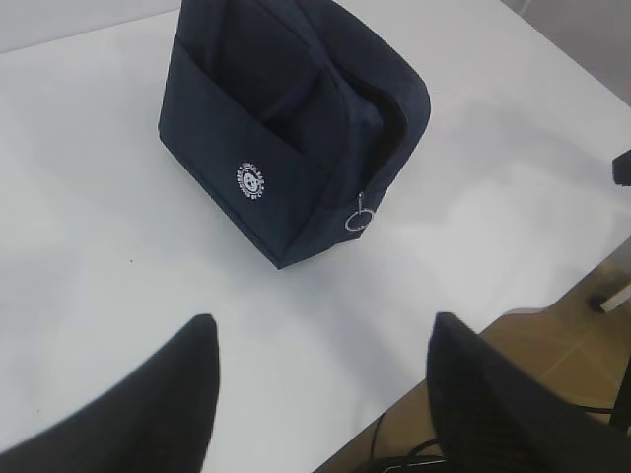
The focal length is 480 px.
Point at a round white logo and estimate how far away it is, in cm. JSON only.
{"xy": [250, 179], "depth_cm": 43.0}
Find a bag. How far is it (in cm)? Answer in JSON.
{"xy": [294, 113], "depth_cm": 37.9}
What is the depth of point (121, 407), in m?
0.08
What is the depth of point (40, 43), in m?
0.58
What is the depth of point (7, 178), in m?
0.48
